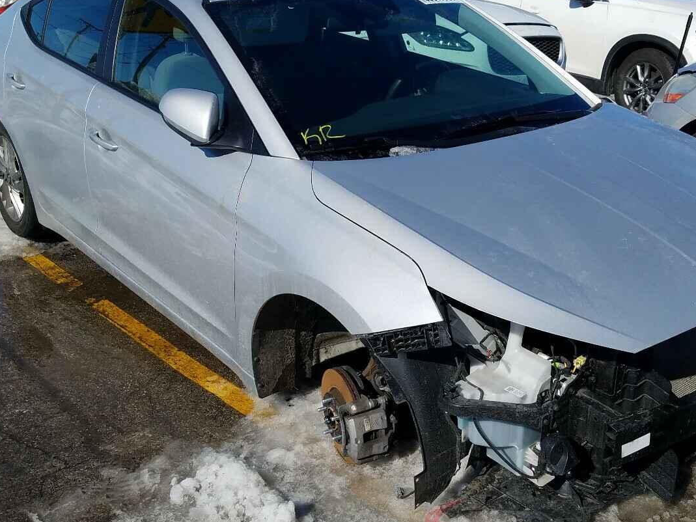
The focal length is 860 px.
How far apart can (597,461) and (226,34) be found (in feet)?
6.96

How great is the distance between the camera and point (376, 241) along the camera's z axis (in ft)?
8.71

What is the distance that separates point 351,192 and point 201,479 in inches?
47.2

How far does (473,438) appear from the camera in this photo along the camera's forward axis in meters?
2.62

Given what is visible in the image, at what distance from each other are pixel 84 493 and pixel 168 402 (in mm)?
664

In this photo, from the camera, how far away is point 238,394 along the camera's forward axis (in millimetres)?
3822

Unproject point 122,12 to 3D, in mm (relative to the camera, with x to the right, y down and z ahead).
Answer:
(-1049, -1160, 4028)

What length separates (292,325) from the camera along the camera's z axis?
314 cm

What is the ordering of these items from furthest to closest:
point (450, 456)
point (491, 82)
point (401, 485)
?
point (491, 82) > point (401, 485) > point (450, 456)

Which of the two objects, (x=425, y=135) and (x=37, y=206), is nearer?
(x=425, y=135)

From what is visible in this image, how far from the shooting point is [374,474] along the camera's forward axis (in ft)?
10.5

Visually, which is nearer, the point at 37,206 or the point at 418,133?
the point at 418,133

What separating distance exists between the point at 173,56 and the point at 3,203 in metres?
2.39

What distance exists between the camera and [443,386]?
2.60 m

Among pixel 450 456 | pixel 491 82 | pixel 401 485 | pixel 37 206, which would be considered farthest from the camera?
pixel 37 206

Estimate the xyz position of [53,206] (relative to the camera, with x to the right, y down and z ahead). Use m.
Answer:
(-1.56, -0.29, 4.66)

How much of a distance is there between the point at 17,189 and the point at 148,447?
2494 millimetres

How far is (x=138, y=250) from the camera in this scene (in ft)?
12.6

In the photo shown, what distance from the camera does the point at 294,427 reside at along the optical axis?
353 centimetres

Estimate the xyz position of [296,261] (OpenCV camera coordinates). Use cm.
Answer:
(-17, 0, 283)

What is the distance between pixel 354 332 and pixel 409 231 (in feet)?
1.15

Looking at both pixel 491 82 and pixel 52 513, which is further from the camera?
pixel 491 82

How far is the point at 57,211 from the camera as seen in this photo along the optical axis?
4.63 metres
